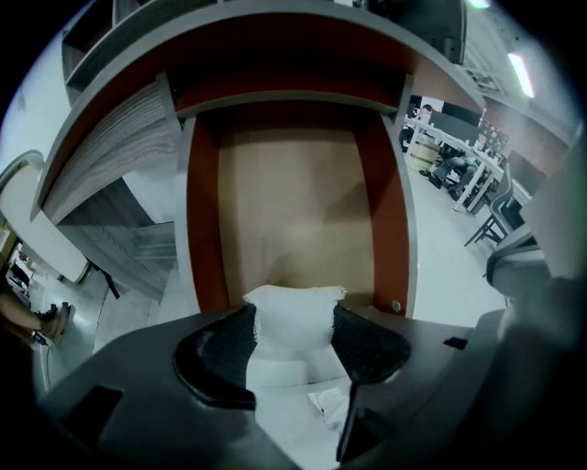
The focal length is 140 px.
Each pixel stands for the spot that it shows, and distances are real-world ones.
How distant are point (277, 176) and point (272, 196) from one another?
0.024 meters

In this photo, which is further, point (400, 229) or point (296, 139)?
point (296, 139)

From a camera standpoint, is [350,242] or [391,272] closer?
[391,272]

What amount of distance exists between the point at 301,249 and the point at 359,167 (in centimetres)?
12.5

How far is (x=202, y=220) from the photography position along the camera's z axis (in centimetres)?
10.8

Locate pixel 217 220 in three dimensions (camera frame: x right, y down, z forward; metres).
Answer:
(-0.081, -0.016, 0.140)

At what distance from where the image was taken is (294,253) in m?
0.148

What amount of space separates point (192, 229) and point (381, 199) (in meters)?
0.180

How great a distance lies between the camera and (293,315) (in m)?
0.087

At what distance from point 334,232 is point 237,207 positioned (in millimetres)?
112

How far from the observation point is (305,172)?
5.87 inches

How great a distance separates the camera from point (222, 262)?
141 mm

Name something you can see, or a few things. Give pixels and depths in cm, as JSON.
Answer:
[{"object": "open wooden desk drawer", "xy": [298, 202], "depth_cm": 14.9}]

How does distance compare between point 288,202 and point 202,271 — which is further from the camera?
point 288,202

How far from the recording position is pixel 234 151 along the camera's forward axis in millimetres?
143

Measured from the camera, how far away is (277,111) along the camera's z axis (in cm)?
13.0

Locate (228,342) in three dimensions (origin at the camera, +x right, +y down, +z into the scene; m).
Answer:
(-0.033, 0.056, 0.057)

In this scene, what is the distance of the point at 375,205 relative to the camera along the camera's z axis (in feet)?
0.466
